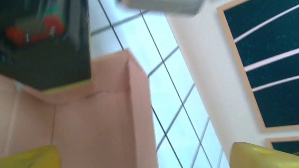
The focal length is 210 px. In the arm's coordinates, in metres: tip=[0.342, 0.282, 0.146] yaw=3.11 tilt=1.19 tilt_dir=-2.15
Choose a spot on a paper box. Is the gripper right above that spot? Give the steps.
Paper box: pixel (92, 133)
Where the gripper would land: (13, 167)
Gap right in the picture ≈ 0.040 m
Gap up in the picture ≈ 0.026 m
Picture right, in the arm's axes = (cos(yaw), sin(yaw)) = (cos(3.11), sin(3.11)) = (-1.000, 0.032)
Picture up, in the arm's axes = (-sin(yaw), cos(yaw)) = (-0.032, -1.000)
Move = gap right × picture right + gap up × picture up = 0.040 × (-1.000, 0.032) + 0.026 × (-0.032, -1.000) = (-0.041, -0.025) m
Target = tip + move = (0.342, 0.282) + (-0.041, -0.025) = (0.301, 0.257) m
Length of the move = √((-0.041)² + (-0.025)²) = 0.048 m
Lined up (within 0.02 m)? 0.048 ≥ 0.02, so no
